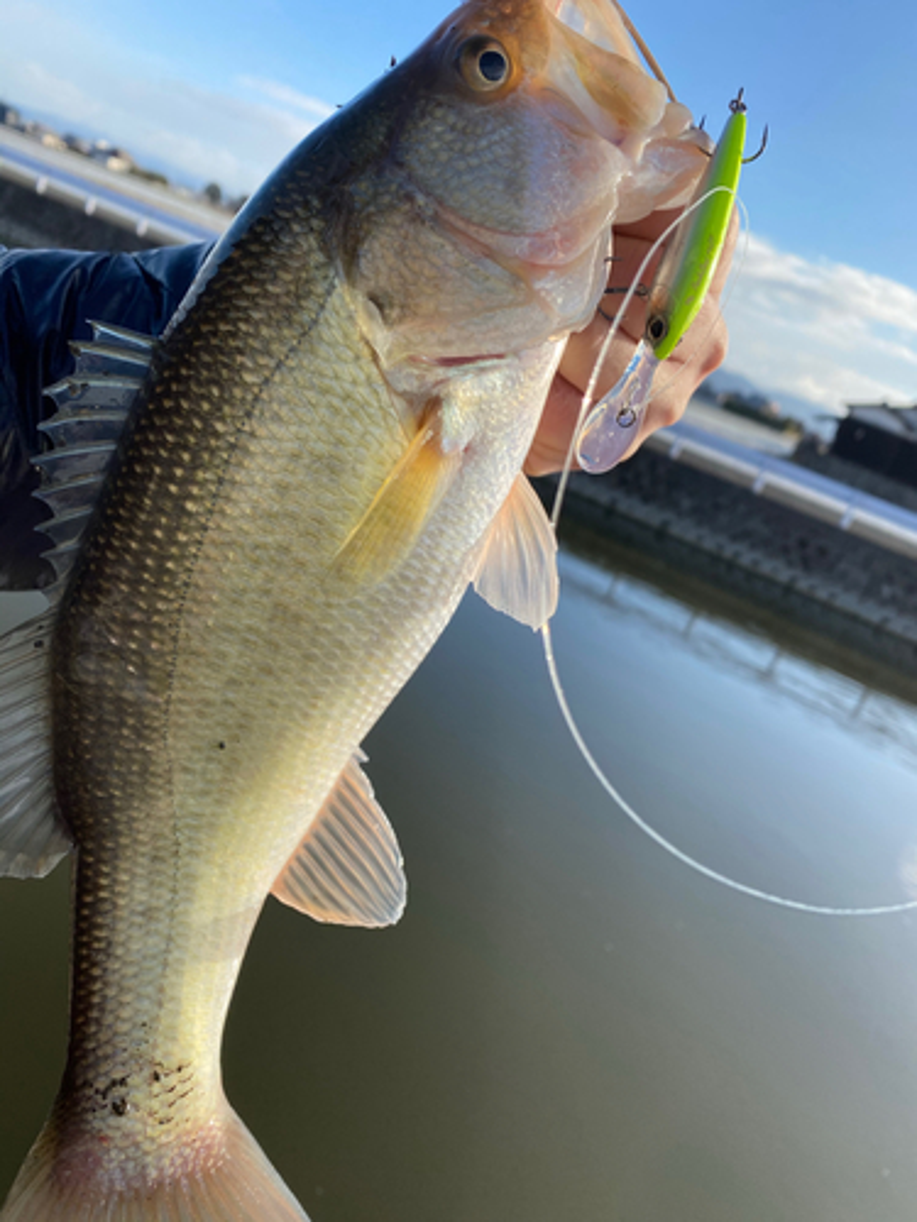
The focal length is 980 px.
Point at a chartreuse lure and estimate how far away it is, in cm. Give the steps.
Pixel: (671, 301)
Endpoints: (592, 472), (739, 91)
Span in the image = √((739 - 592)² + (472 - 91)²) = 408 px
Actual span ≈ 9.3 cm
Distance from the camera = focal length · actual span / span in the image = 980 · 9.3 / 408 = 22.3 cm
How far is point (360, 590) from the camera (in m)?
0.201
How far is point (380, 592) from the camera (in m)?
0.203
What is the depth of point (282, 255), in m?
0.197
